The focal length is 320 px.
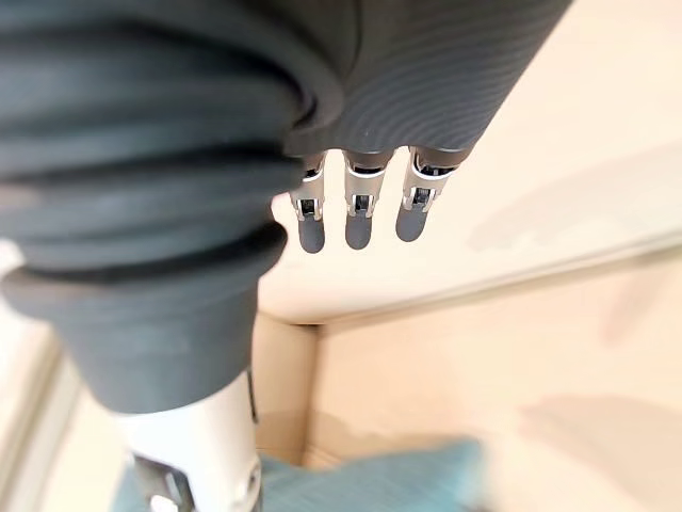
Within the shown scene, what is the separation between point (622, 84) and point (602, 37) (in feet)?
0.097

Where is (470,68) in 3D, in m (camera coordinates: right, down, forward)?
(0.026, -0.038, 0.060)

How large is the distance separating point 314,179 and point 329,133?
0.054 metres

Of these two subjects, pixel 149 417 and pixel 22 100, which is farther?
pixel 149 417

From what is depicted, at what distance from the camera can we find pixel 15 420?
45.2 centimetres

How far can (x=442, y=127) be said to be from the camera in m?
0.077

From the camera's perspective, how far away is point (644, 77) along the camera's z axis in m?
0.144

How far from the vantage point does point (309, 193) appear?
0.454 ft

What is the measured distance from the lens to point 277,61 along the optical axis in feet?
0.154

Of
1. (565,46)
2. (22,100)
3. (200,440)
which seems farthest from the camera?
(565,46)

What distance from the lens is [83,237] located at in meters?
0.046

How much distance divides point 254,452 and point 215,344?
0.155 ft

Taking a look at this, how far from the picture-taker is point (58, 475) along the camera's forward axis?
442mm

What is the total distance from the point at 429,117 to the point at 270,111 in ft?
0.131

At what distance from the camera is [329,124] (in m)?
0.072

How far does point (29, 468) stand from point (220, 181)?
2.116 ft

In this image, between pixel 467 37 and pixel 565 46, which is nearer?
pixel 467 37

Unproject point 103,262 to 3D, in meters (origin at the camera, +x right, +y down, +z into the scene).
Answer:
(-0.036, -0.001, 0.050)

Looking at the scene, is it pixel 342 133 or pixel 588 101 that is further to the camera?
pixel 588 101

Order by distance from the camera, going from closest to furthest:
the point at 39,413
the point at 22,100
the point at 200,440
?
the point at 22,100 < the point at 200,440 < the point at 39,413

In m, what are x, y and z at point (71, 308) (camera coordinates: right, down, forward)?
(-0.041, 0.006, 0.050)

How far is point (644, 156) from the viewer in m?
0.181
